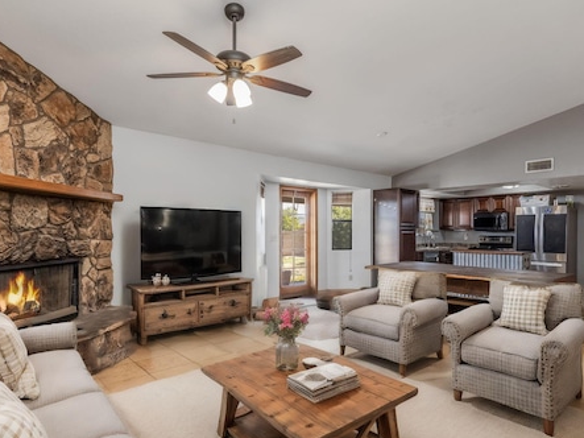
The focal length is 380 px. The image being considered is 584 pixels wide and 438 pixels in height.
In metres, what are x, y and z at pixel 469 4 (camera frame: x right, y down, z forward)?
(1.33, -1.59, 2.81)

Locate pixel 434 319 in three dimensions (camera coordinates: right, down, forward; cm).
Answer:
(133, 94, 340)

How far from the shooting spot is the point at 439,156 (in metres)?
6.42

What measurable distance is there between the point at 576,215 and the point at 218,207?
6.31 metres

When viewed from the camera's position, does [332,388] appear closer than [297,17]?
Yes

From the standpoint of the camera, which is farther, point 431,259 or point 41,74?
point 431,259

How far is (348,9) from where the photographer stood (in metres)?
2.81

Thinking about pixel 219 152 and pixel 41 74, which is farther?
pixel 219 152

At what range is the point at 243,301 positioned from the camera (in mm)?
4933

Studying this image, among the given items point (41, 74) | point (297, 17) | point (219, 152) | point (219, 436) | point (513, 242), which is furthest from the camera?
point (513, 242)

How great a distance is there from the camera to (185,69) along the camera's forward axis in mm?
3475

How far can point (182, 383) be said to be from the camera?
10.5ft

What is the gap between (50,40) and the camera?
3136 mm

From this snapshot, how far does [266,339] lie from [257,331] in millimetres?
384

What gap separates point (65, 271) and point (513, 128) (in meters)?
6.03

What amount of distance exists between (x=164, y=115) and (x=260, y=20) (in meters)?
1.89

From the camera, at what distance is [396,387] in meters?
2.00

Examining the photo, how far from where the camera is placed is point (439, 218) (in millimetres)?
8897

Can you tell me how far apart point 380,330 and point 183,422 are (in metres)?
1.73

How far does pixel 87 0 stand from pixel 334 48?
69.4 inches

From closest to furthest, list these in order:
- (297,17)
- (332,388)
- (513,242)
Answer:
1. (332,388)
2. (297,17)
3. (513,242)

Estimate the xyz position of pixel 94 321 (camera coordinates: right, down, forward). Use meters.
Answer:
(-1.85, 0.98, 3.79)

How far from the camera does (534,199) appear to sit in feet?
22.8
